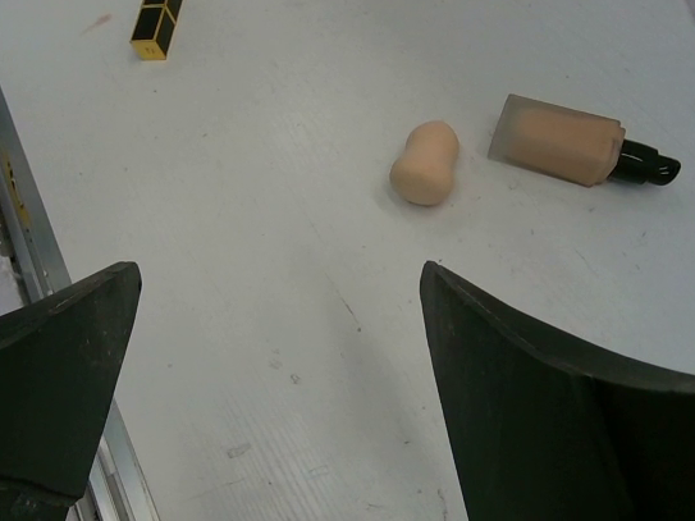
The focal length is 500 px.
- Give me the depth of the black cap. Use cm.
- Approx. 28.3 centimeters.
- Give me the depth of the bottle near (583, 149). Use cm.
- Approx. 28.6 centimeters.
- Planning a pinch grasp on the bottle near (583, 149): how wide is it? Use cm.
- Approx. 4.0 centimeters.
